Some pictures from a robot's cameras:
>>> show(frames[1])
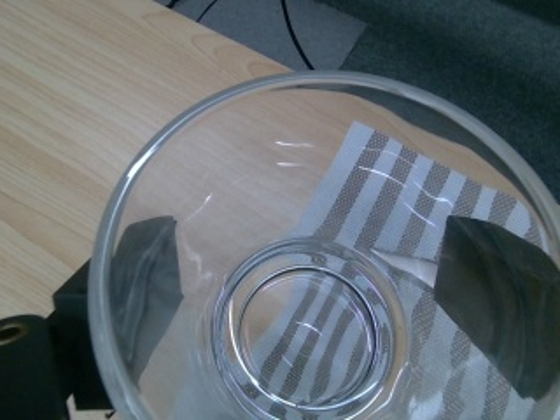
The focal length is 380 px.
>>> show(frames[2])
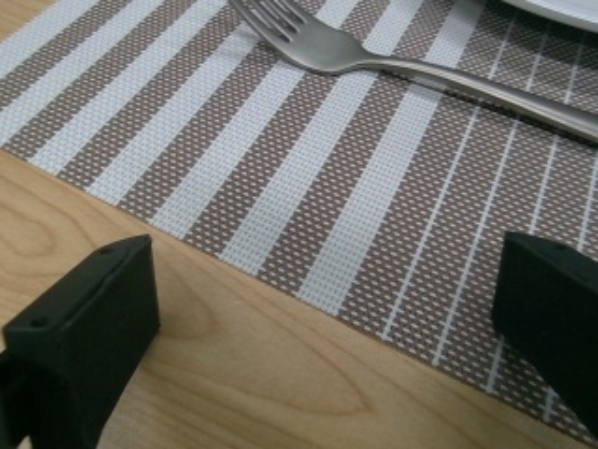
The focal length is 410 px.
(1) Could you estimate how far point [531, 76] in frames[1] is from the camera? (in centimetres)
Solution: 116.4
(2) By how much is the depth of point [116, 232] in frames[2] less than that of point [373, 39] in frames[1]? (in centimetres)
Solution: 106.3
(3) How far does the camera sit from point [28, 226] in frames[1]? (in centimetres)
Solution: 21.7
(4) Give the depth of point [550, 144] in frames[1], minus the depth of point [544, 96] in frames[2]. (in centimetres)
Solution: 93.2
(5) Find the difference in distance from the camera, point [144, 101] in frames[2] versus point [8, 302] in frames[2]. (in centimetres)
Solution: 3.3
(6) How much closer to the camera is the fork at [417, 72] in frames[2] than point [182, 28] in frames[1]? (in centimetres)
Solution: 14.7
